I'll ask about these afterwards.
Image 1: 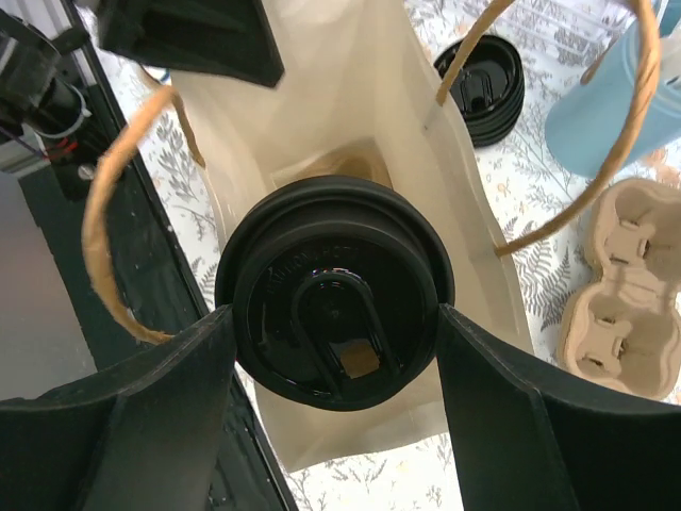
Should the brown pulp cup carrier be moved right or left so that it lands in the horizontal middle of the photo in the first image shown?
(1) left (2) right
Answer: 1
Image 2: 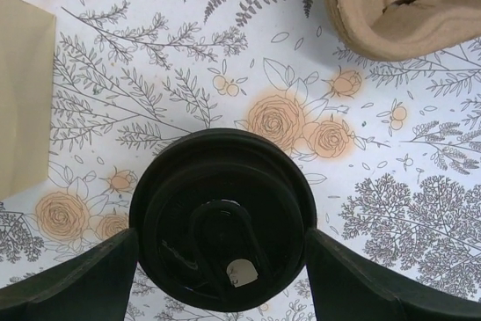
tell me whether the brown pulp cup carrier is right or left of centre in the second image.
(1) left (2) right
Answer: 2
